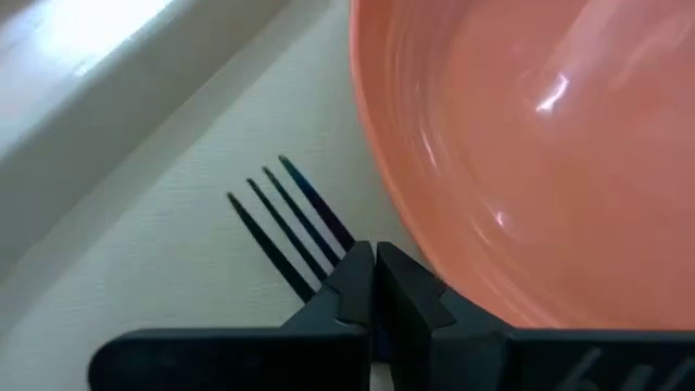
(1) Depth estimate for the spot at (546,304), please. Tell me briefly.
Solution: The spot at (546,304) sits about 10.9cm away.
(2) Depth estimate for the fork at (301,242), please. Tell me briefly.
Solution: The fork at (301,242) sits about 10.8cm away.
(3) Depth estimate for the spot at (64,27), please. Tell me briefly.
Solution: The spot at (64,27) sits about 12.9cm away.
(4) Depth estimate for the spot at (182,138), please. Tell me briefly.
Solution: The spot at (182,138) sits about 11.5cm away.
(5) Depth estimate for the spot at (283,78), please. Tell me briefly.
Solution: The spot at (283,78) sits about 12.4cm away.
(6) Depth estimate for the spot at (344,288), please. Tell me briefly.
Solution: The spot at (344,288) sits about 7.4cm away.
(7) How far away does the spot at (653,20) sit from the point where this was shot? Tell me briefly.
Solution: Roughly 13.7cm.
(8) How far from the camera would you say the spot at (332,197) is? Tell me briefly.
Solution: It's 11.3cm away.
